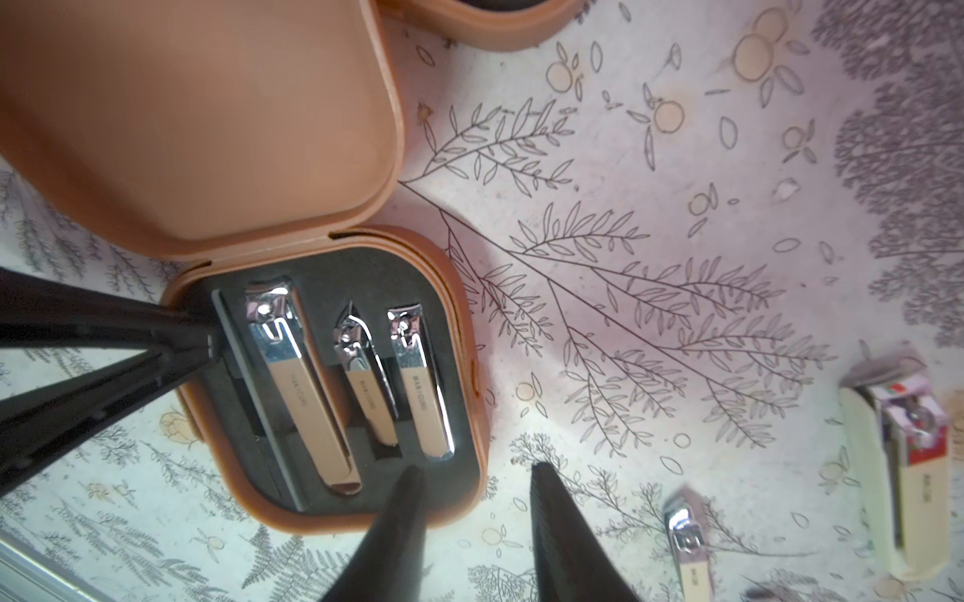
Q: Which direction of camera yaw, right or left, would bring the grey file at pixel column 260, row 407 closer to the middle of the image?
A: left
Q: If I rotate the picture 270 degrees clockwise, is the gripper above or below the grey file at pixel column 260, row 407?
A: above
